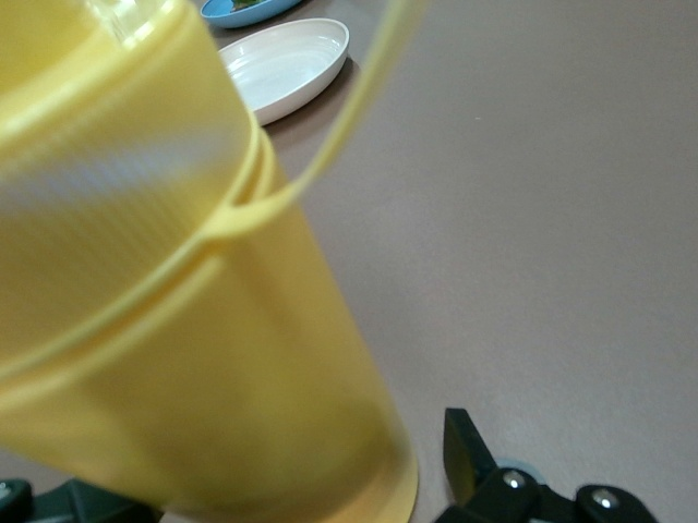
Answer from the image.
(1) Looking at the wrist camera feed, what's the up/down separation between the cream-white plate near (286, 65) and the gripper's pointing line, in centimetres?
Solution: 23.3cm up
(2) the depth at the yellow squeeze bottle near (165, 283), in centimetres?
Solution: 7.3cm
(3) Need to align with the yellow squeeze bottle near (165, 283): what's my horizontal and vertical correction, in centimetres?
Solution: 2.2cm left, 6.6cm up
